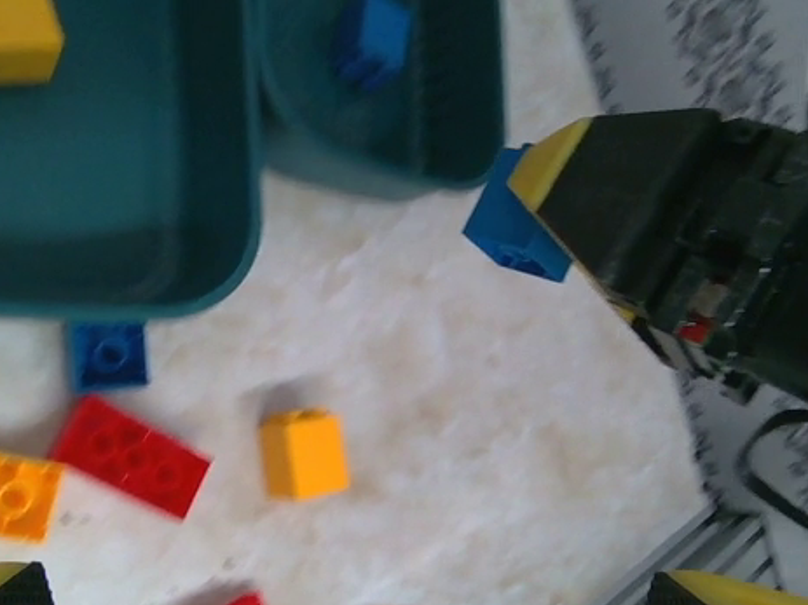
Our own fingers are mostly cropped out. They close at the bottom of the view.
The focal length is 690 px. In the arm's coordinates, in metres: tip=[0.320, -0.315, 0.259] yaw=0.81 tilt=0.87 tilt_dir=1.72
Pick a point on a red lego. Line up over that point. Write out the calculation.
Red lego: at (103, 441)
Where the gripper would land: (15, 522)
Offset right in the image ≈ 0.033 m
Offset up in the image ≈ 0.034 m
Image right, in the arm's axes = (cos(yaw), sin(yaw)) = (cos(0.81), sin(0.81)) = (0.689, 0.724)
Image up, in the arm's axes = (-sin(yaw), cos(yaw)) = (-0.724, 0.689)
Move = offset right · image right + offset up · image up = 0.033 · (0.689, 0.724) + 0.034 · (-0.724, 0.689) = (-0.002, 0.047) m
New position = tip + move = (0.320, -0.315) + (-0.002, 0.047) = (0.318, -0.268) m
Length of the move = √((-0.002)² + 0.047²) = 0.047 m
Lined up already (within 0.02 m)? 0.047 ≥ 0.02, so no
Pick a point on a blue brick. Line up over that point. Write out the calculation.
Blue brick: at (103, 353)
Where the gripper would land: (15, 522)
Offset right in the image ≈ 0.029 m
Offset up in the image ≈ 0.072 m
Image right, in the arm's axes = (cos(yaw), sin(yaw)) = (cos(0.81), sin(0.81)) = (0.689, 0.724)
Image up, in the arm's axes = (-sin(yaw), cos(yaw)) = (-0.724, 0.689)
Move = offset right · image right + offset up · image up = 0.029 · (0.689, 0.724) + 0.072 · (-0.724, 0.689) = (-0.032, 0.071) m
New position = tip + move = (0.320, -0.315) + (-0.032, 0.071) = (0.288, -0.244) m
Length of the move = √((-0.032)² + 0.071²) = 0.078 m
Lined up already (within 0.02 m)? 0.078 ≥ 0.02, so no
